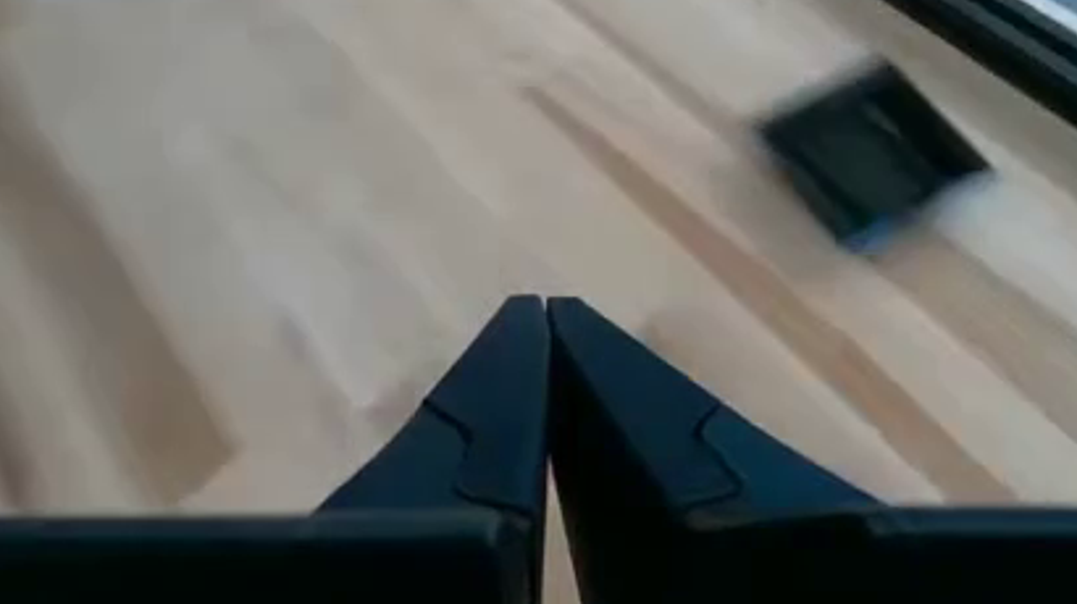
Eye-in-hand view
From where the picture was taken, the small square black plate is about 12.7 inches away.
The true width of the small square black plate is 2.4 inches.
